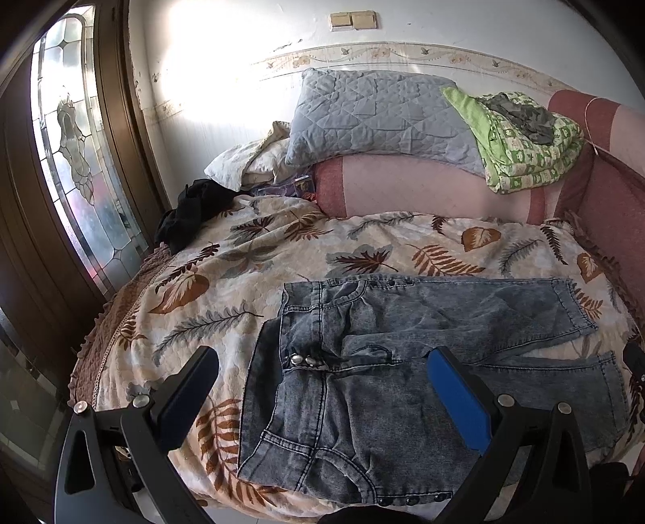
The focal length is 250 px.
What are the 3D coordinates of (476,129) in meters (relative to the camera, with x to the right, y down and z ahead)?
(0.433, -0.411, 0.498)

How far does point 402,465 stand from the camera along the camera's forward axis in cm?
20.1

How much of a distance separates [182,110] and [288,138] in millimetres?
644

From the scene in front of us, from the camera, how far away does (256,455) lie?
22.7cm

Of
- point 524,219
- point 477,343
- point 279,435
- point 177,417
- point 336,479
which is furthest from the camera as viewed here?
point 524,219

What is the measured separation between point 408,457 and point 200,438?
0.262m

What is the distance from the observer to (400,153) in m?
0.627

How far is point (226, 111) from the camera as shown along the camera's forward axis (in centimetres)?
84.0

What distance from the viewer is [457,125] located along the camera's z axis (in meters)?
0.521

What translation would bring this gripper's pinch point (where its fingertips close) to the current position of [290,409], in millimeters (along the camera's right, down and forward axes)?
(-37, 126, 138)

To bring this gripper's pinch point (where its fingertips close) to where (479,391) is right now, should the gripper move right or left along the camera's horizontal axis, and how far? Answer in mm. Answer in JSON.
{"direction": "right", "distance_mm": 57}

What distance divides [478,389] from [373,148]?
27.47 inches

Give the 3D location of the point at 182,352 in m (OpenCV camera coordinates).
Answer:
(-0.245, 0.133, 0.371)

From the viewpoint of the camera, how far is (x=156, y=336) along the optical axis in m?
0.406

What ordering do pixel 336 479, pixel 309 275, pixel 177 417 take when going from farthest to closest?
pixel 309 275 > pixel 336 479 > pixel 177 417

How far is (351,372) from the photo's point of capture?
312mm

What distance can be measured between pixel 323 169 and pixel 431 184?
0.331 meters

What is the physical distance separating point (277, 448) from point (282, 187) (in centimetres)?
71.5

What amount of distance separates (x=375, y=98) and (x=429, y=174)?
28.9 cm

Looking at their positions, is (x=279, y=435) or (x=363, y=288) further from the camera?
(x=363, y=288)

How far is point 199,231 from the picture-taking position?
0.726 metres

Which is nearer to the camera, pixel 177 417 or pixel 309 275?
pixel 177 417

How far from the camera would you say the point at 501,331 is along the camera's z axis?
29.6 cm

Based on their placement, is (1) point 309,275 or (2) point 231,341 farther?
(1) point 309,275

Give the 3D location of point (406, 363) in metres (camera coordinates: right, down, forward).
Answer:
(0.112, 0.113, 0.297)

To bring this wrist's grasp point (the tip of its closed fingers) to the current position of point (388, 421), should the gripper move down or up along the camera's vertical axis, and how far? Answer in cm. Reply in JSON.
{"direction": "down", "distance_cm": 12.5}

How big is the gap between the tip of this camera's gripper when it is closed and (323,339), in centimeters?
22.3
